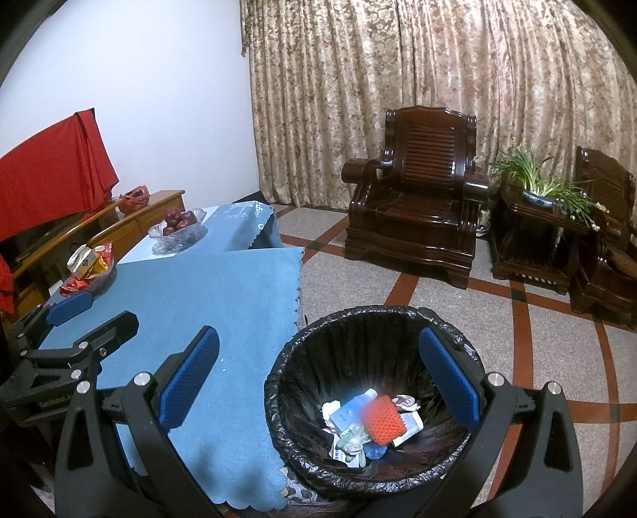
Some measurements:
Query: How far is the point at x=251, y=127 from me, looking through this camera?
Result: approx. 2.40 m
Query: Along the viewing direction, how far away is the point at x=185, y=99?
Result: approx. 1.61 m
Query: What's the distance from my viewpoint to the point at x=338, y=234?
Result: approx. 1.94 m
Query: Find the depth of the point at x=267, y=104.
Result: approx. 2.20 m
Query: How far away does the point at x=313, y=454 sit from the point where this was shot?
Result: approx. 0.25 m
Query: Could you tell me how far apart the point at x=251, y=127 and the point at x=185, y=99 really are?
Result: approx. 0.90 m
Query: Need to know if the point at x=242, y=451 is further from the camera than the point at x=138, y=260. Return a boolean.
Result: false
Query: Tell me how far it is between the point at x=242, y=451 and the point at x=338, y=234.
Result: approx. 1.76 m
